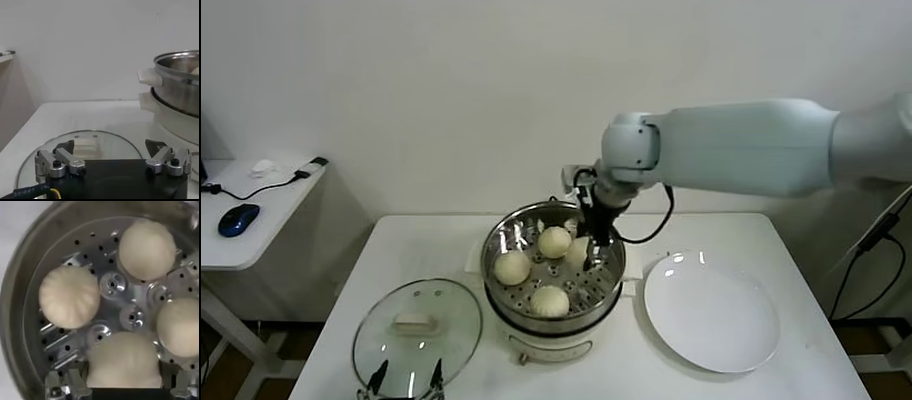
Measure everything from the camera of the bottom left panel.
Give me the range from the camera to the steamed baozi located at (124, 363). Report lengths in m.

0.215

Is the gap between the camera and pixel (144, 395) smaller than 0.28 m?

yes

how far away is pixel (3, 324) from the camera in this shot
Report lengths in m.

0.229

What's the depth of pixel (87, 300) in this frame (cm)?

27.2

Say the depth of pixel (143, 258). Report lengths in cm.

28.9

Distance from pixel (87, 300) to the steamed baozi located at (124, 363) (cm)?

9.1

